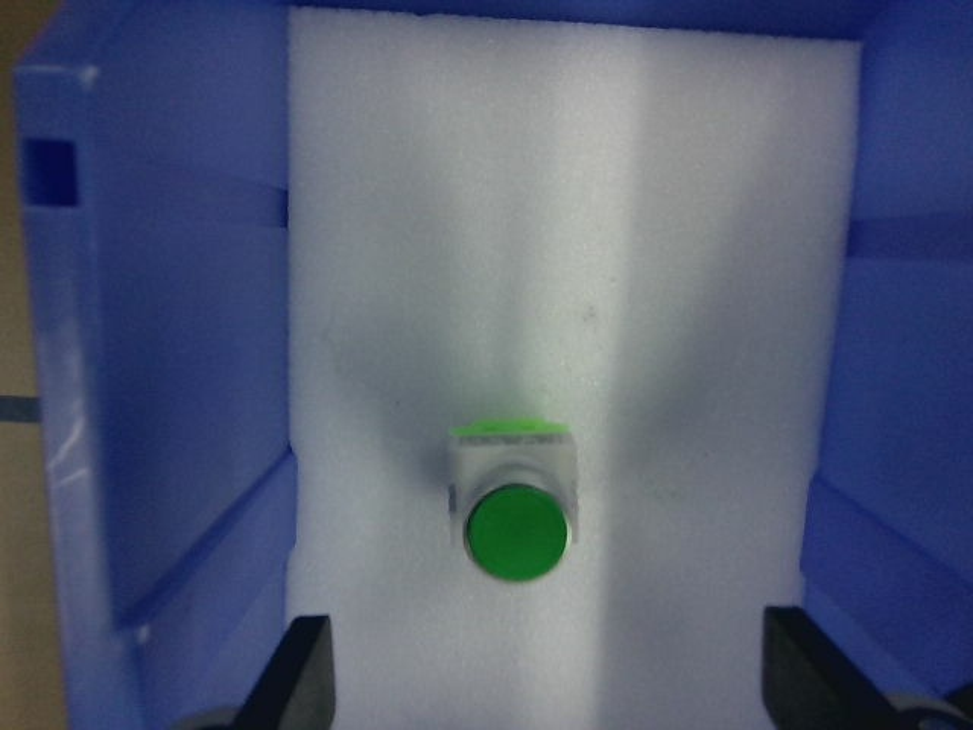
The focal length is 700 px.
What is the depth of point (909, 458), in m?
0.20
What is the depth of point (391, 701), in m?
0.27
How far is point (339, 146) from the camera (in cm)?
23.2
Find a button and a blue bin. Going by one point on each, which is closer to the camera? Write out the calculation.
Button: pixel (514, 510), depth ≈ 18.4 cm
Blue bin: pixel (167, 380), depth ≈ 15.5 cm
Depths: 15.5 < 18.4
Answer: blue bin
